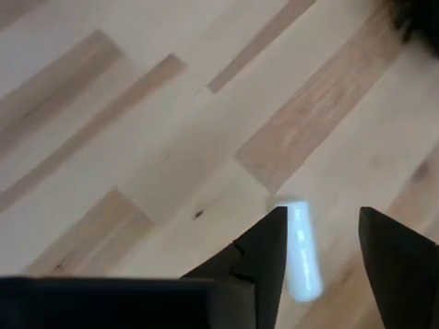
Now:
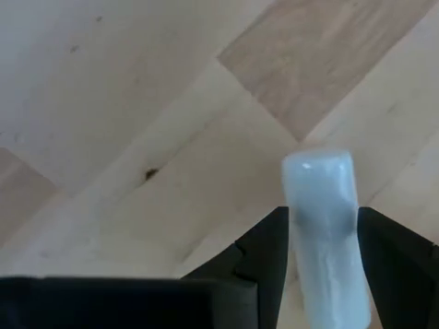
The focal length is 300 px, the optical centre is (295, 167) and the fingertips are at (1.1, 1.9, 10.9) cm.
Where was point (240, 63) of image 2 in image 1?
[243, 158]
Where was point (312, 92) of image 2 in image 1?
[279, 170]
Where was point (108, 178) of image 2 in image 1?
[177, 217]
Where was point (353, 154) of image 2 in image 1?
[306, 200]
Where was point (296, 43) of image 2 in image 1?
[271, 147]
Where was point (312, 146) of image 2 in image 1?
[281, 196]
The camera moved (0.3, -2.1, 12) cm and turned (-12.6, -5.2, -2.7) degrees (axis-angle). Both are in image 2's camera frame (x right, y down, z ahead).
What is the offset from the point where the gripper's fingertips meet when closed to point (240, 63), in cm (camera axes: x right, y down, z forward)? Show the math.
Same point in image 1: (243, 158)
Lens distortion: small
With the camera's turn undone = (243, 158) rotated by (12.6, 5.2, 2.7) degrees = (272, 89)
Disparity in x = 272 - 240 = 32 px
Pixels from centre = 272 - 295 = -23 px
Depth = (focal length · move right - pixels from centre · move ahead) / disparity = (300 · 0.3 - (-23) · 12) / 32 = (90 - (-276)) / 32 = 366 / 32 = 11.4 cm
Right of the camera = (x - centre x) · depth / focal length = (240 - 295) · 11.4 / 300 = -2.1 cm
Down from the camera = (y - centre y) · depth / focal length = (63 - 167) · 11.4 / 300 = -4.0 cm
Offset = (right, down, depth) - fingertips = (-2.1, -4.0, 11.4) - (1.1, 1.9, 10.9) = (-3.2, -5.9, 0.5) cm
Is that point where the fingertips would close? no
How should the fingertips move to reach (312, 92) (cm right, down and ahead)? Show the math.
Same point in image 1: (279, 170)
Lens distortion: small
With the camera's turn undone = (279, 170) rotated by (12.6, 5.2, 2.7) degrees = (308, 103)
Disparity in y = 103 - 92 = 11 px
Pixels from centre = 103 - 167 = -64 px
Depth = (focal length · move down - pixels from centre · move ahead) / disparity = (300 · (-2.1) - (-64) · 12) / 11 = (-630 - (-768)) / 11 = 138 / 11 = 12.5 cm
Right of the camera = (x - centre x) · depth / focal length = (312 - 295) · 12.5 / 300 = 0.7 cm
Down from the camera = (y - centre y) · depth / focal length = (92 - 167) · 12.5 / 300 = -3.1 cm
Offset = (right, down, depth) - fingertips = (0.7, -3.1, 12.5) - (1.1, 1.9, 10.9) = (-0.4, -5.0, 1.6) cm
Is that point where the fingertips would close? no
